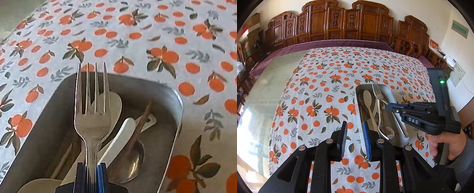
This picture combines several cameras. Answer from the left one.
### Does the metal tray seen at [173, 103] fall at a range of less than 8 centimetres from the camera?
Nope

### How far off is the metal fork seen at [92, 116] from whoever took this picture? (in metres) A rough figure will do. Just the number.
0.15

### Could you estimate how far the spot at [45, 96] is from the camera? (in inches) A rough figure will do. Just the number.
11

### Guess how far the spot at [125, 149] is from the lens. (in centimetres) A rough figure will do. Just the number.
18

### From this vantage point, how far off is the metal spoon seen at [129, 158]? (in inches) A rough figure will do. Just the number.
7

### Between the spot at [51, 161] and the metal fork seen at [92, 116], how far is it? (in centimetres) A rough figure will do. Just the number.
9

